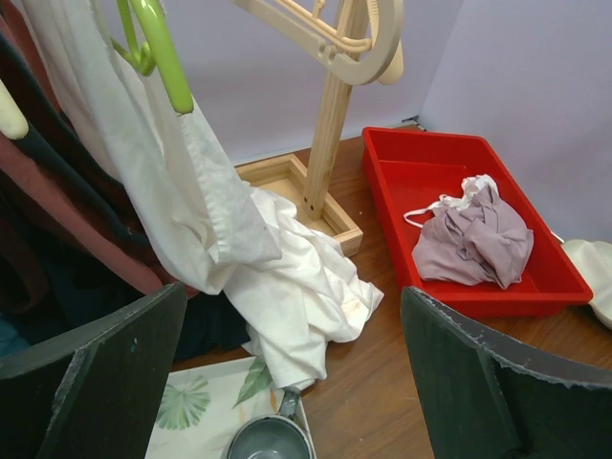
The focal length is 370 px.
From the camera's point of view, which is nearer: the spot at pixel x=98, y=82 or the spot at pixel x=405, y=392? Answer: the spot at pixel x=98, y=82
Estimate the distance between the camera and the spot at pixel x=105, y=325. [centimetres] Answer: 9.9cm
How far from the camera would you say the spot at pixel x=579, y=34 is? [centimetres] Answer: 67.9cm
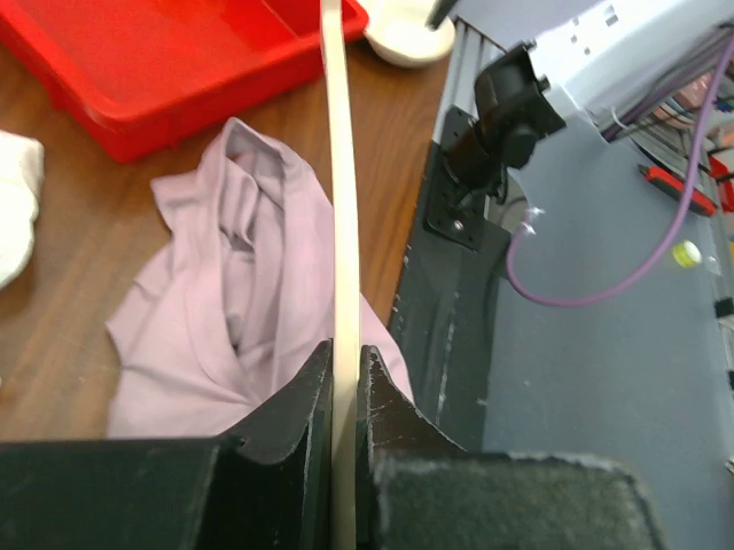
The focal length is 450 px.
From the camera's point of view, which is nearer: the spot at pixel x=690, y=97 or the spot at pixel x=438, y=57? Answer: the spot at pixel x=438, y=57
Estimate the distance between the camera and the spot at pixel x=211, y=254. [centimetres] Answer: 32.0cm
How far from the camera would you say the spot at pixel x=265, y=308 is? [centimetres] Answer: 31.6cm
